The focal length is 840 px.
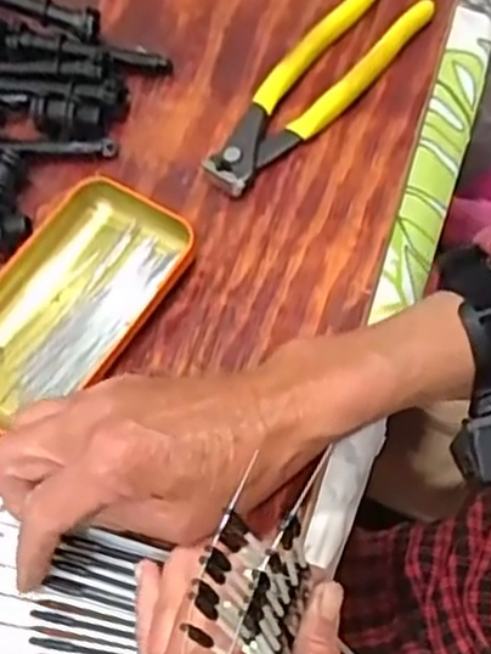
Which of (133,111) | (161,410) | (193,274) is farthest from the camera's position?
(133,111)

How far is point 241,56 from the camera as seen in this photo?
548mm

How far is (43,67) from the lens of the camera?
0.539 meters

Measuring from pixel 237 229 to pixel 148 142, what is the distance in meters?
0.080

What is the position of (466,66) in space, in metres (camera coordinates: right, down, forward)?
(0.136, -0.154, 0.546)

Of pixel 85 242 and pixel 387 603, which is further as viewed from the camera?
pixel 387 603

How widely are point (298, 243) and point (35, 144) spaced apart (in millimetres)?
163

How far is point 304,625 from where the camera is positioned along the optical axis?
12.99 inches

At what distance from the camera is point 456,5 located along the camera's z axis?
0.561m

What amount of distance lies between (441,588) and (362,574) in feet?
0.221

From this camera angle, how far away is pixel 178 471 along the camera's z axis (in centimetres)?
34.2

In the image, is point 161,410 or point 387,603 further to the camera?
point 387,603

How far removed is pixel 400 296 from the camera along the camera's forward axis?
46.5cm

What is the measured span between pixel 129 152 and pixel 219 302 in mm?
117

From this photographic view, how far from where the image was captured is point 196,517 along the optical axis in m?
0.350

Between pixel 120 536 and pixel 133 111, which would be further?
pixel 133 111

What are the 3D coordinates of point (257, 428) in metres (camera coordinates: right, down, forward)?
(0.005, 0.043, 0.349)

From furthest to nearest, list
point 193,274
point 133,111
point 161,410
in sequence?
point 133,111
point 193,274
point 161,410

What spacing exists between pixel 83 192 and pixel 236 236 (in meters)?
0.085

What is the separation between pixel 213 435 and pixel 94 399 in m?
0.056

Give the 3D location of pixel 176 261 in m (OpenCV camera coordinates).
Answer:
(-0.035, -0.031, 0.460)

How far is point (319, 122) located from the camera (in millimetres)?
495

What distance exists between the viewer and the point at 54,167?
0.517 metres
